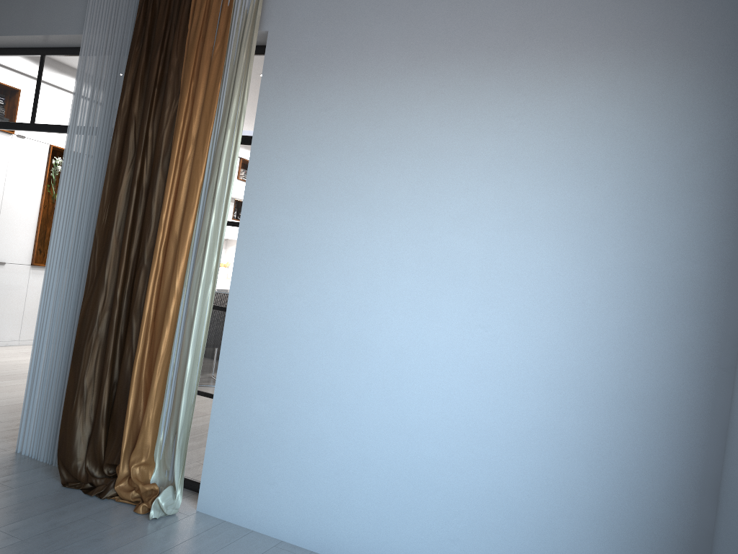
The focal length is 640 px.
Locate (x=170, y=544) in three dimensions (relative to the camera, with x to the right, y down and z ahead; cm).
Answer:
(-96, 138, 309)

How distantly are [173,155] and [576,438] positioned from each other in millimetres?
2578

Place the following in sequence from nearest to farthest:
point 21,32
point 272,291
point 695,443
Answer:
point 695,443, point 272,291, point 21,32

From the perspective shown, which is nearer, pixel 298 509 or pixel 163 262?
pixel 298 509

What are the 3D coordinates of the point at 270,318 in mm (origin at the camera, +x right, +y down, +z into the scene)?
(-530, 314, 3445)

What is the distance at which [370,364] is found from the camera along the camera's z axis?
3200mm

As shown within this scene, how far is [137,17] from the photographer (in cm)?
380

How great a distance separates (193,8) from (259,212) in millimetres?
1292

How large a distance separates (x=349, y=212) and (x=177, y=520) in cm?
186

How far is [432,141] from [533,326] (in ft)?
3.34

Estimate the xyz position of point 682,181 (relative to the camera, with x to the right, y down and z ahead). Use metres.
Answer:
(1.33, -0.33, 2.71)

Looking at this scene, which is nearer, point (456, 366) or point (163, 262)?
point (456, 366)

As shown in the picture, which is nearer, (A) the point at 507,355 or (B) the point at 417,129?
(A) the point at 507,355

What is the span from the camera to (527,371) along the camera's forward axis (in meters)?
2.90

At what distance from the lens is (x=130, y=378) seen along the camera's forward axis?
3.64 metres

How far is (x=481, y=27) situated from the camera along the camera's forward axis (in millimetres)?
3104

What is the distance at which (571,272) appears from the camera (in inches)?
112

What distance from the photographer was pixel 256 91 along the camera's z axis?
12.7 ft

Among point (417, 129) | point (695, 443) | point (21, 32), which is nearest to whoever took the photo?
point (695, 443)

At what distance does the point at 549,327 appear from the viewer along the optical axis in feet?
9.43

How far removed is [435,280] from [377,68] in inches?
45.1

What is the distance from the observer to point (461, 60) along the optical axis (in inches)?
123

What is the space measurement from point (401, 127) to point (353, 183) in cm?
38
